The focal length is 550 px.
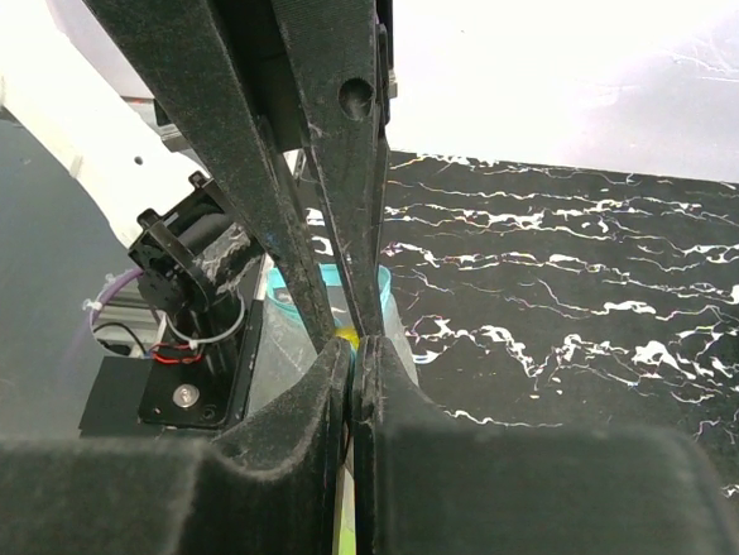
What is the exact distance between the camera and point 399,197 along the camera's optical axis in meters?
0.605

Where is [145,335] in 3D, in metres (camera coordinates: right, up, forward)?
(-0.193, -0.051, 0.479)

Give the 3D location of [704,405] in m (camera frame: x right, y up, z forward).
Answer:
(0.297, -0.113, 0.471)

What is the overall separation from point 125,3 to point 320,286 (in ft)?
0.265

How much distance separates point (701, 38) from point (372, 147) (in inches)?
23.38

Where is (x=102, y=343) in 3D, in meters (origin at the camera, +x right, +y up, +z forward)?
(-0.227, -0.056, 0.472)

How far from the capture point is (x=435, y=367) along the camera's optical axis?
1.565 feet

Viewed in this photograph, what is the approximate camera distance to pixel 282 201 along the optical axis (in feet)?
0.456

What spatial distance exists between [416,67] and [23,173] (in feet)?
1.443

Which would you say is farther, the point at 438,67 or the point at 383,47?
the point at 438,67

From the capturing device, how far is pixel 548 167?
654 mm

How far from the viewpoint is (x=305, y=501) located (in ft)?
0.229

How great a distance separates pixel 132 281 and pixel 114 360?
0.085 m

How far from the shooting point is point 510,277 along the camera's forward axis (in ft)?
1.792

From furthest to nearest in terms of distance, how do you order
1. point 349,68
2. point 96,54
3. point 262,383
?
point 96,54
point 262,383
point 349,68

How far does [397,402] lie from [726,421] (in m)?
0.492

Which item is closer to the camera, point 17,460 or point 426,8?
point 17,460

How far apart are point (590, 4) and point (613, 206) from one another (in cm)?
21.5

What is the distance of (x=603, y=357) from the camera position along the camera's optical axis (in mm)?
495

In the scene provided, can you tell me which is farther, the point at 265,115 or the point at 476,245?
the point at 476,245

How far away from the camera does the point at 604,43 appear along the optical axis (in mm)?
576

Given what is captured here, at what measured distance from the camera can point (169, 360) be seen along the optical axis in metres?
0.457

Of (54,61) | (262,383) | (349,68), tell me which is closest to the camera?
(349,68)
